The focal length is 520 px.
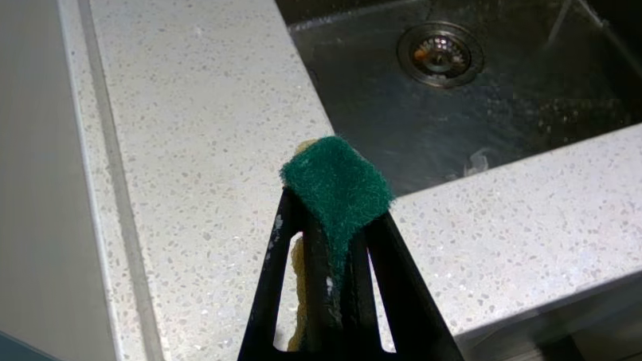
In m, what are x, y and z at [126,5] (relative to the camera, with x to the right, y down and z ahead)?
(-0.160, -0.143, 0.417)

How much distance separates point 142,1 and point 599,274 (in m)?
0.399

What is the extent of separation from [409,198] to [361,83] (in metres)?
0.385

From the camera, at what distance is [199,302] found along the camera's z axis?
0.308 metres

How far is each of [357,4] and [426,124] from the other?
8.42 inches

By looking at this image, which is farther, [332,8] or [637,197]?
[332,8]

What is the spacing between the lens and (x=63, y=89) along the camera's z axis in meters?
0.295

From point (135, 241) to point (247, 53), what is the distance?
7.11 inches

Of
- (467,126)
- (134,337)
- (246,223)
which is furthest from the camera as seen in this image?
(467,126)

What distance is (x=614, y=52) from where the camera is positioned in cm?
74.6

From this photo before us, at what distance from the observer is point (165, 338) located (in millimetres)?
295

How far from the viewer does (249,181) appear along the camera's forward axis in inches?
13.91

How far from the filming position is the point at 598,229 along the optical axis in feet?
1.198

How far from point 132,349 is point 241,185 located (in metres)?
0.133

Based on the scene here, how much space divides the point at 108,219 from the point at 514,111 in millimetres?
579

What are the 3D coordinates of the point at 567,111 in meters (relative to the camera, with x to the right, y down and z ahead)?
(0.323, -0.089, 0.707)

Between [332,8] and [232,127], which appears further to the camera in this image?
[332,8]

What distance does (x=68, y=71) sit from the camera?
0.316 m

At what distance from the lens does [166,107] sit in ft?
1.224

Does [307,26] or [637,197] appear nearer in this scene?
[637,197]

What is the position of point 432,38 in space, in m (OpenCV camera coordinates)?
(0.158, -0.202, 0.764)

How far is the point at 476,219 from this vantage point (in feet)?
1.181

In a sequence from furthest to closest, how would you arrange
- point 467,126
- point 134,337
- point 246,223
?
point 467,126 > point 246,223 > point 134,337
